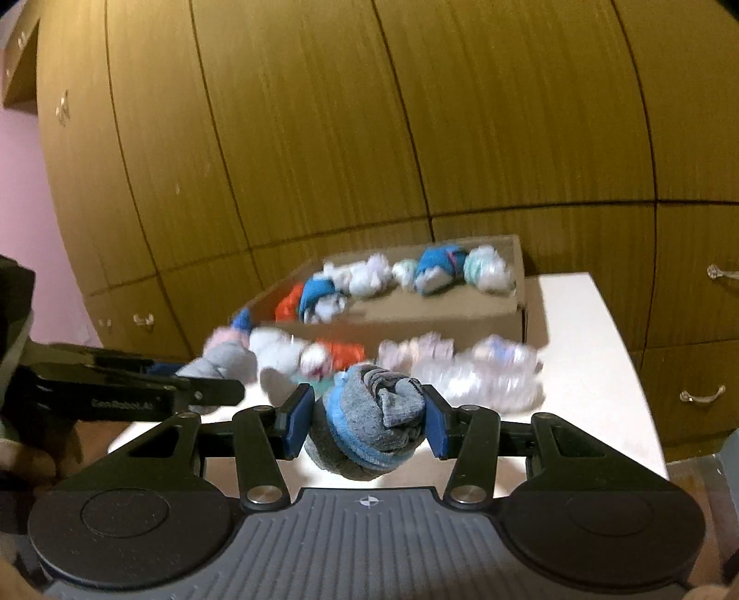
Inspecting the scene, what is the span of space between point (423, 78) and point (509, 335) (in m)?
0.34

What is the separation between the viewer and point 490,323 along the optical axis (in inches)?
9.97

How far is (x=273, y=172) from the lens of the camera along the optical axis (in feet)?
1.64

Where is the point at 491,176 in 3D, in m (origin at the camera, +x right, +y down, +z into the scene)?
(0.157, -0.169, 0.394)

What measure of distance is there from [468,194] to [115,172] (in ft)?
2.77

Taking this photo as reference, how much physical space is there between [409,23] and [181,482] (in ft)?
1.67

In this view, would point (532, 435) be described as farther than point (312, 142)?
No

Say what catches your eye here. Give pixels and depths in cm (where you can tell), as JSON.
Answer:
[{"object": "white table", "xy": [582, 323], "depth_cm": 28.5}, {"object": "clear plastic bag", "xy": [490, 369]}, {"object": "blue band", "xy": [352, 446]}]

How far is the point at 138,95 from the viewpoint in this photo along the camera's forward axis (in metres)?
0.53

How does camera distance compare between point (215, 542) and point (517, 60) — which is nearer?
point (215, 542)

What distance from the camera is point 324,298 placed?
39.0cm

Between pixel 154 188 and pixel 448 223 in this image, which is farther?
pixel 154 188

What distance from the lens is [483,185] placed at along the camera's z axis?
40.4 centimetres

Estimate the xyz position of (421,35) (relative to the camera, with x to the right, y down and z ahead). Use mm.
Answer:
(71, -356, 339)

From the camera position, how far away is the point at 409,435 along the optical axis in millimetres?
115

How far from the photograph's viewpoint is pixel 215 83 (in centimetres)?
46.1

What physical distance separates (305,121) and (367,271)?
24.0 centimetres

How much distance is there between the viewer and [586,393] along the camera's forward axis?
207 mm
